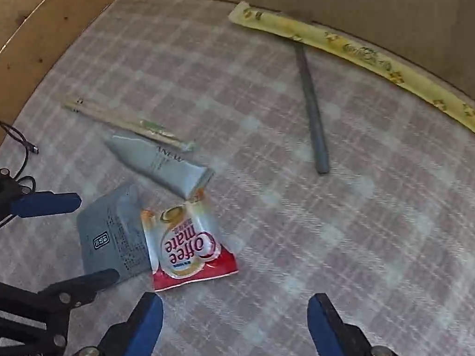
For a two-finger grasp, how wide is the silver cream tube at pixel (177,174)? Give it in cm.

2.6 cm.

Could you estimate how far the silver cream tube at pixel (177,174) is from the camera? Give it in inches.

8.2 in.

